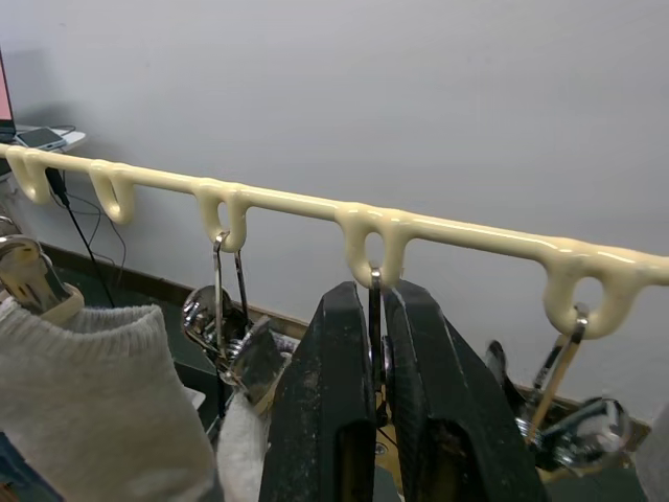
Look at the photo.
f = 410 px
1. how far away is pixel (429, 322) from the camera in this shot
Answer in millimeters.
~77 millimeters
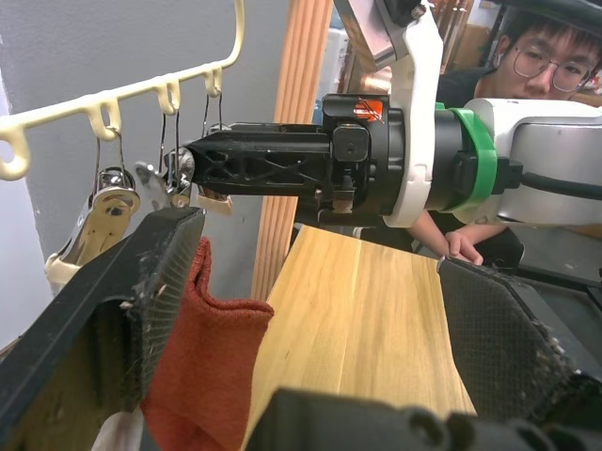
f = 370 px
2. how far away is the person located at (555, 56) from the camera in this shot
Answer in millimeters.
~770 millimeters
